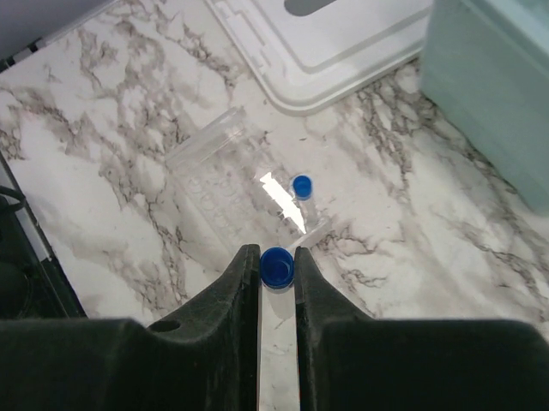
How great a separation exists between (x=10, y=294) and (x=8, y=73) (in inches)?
10.12

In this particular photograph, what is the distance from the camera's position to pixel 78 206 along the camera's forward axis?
352 millimetres

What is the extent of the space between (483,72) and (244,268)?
0.224m

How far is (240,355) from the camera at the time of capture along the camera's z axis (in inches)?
3.18

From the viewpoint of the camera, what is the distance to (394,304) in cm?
28.8

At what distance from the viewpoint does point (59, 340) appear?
0.034m

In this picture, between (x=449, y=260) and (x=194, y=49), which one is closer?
(x=449, y=260)

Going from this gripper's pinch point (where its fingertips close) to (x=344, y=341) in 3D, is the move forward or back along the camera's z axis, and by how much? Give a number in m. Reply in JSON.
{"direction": "back", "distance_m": 0.117}

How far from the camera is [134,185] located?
0.352 m

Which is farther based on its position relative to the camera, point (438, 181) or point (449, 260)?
point (438, 181)

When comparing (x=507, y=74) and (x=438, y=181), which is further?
(x=438, y=181)

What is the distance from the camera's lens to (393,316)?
0.286 meters

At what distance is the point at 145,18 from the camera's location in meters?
0.415

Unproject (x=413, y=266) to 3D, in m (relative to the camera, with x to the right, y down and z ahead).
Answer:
(0.112, 0.050, 0.295)

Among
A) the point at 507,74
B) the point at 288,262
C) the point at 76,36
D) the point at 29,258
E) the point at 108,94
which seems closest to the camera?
the point at 288,262

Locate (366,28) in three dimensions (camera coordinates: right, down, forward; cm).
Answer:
(8.9, -17.1, 35.5)

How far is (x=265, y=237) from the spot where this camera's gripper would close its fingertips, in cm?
17.0

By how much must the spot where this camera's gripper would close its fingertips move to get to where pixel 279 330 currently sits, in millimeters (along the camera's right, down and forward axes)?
(2, 80, 145)

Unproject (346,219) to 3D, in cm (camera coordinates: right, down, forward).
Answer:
(6.1, 1.2, 31.5)

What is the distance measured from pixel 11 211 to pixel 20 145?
0.073 m

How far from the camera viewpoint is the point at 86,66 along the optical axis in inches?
15.92

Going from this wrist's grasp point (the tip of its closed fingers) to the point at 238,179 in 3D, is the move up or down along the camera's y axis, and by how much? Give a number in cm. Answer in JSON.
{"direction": "up", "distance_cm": 4.3}

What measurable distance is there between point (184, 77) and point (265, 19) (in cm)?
10.0

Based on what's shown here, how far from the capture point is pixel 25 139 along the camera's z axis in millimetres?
384

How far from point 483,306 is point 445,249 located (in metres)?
0.051

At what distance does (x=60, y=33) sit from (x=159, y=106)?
171 mm

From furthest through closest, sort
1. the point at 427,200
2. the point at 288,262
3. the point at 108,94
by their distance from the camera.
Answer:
1. the point at 108,94
2. the point at 427,200
3. the point at 288,262
